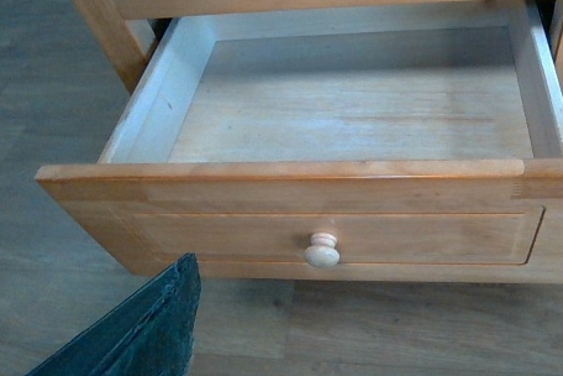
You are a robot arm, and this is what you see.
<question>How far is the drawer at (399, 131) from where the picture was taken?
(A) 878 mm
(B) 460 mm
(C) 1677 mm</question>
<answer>B</answer>
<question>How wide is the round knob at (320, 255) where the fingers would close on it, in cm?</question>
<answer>2.1 cm</answer>
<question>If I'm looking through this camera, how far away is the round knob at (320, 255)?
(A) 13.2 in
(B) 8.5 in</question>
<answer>A</answer>
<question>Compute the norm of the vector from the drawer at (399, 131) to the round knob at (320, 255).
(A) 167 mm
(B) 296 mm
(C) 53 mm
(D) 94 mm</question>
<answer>A</answer>
